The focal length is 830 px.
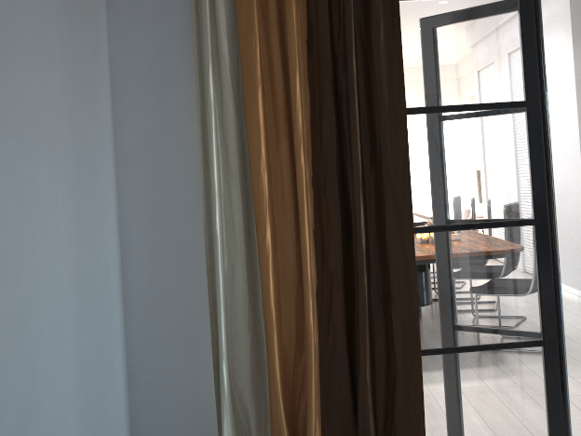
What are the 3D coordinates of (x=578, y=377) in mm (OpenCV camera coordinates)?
(1792, 993, 5117)

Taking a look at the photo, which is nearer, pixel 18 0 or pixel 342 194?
pixel 18 0

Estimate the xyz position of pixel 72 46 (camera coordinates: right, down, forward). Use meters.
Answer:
(-0.72, -0.57, 2.73)

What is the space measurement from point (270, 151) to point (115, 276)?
76 centimetres

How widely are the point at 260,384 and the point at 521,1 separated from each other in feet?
6.39

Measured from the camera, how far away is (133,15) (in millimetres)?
3277

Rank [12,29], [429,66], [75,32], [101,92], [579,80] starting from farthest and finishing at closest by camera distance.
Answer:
1. [579,80]
2. [429,66]
3. [101,92]
4. [75,32]
5. [12,29]

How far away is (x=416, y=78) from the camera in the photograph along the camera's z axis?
3504mm

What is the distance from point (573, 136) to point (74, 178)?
6220 millimetres

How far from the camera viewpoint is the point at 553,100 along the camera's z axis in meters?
8.33

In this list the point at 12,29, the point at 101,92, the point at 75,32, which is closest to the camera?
the point at 12,29

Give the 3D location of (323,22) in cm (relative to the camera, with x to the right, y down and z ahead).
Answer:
(13, -76, 317)

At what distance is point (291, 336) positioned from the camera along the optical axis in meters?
3.25

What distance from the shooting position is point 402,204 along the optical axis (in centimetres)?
313

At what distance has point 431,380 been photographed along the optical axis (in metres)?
3.57

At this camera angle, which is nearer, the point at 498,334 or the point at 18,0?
the point at 18,0

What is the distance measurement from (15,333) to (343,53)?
1700 mm

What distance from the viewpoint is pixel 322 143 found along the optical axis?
3204 millimetres

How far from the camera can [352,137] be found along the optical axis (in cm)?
314

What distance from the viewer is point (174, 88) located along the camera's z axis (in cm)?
329

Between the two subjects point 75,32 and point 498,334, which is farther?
point 498,334

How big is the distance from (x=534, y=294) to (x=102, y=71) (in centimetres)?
202

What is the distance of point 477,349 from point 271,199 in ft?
3.72
